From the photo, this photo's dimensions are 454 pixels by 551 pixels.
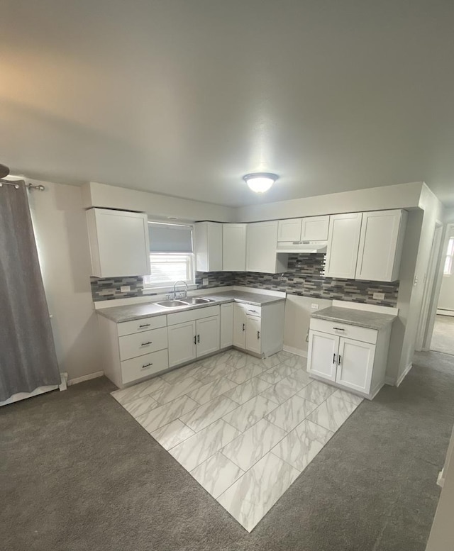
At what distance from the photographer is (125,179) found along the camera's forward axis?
8.25ft

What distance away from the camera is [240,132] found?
146cm

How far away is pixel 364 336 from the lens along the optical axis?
2.60m

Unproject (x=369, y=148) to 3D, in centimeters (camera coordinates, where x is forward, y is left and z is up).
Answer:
(167, -102, 90)

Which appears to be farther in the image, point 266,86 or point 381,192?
point 381,192

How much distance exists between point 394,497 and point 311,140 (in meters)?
2.51

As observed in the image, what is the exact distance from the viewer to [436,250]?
12.2ft

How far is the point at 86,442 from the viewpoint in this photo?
206 cm

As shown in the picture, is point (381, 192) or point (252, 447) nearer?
point (252, 447)

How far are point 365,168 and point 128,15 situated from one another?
2038 mm

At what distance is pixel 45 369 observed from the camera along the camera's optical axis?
2691 millimetres

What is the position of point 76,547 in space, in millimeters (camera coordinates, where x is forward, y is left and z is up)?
(1343, 860, -1557)

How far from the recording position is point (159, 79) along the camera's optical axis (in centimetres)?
101

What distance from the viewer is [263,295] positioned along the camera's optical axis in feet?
13.4

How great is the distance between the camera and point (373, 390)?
107 inches

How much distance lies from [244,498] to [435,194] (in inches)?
147

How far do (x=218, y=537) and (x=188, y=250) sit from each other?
3.36 meters

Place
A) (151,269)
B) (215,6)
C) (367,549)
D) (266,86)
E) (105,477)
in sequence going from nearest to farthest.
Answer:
(215,6) → (266,86) → (367,549) → (105,477) → (151,269)

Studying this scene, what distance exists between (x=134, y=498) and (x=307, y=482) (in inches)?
48.3

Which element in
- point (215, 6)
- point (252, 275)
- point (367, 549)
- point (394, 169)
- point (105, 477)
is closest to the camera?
point (215, 6)

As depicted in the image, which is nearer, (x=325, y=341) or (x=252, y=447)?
(x=252, y=447)

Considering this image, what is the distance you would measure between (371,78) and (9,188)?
3098 mm

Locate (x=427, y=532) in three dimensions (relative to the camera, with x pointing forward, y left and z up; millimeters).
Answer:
(1413, -1208, -1548)
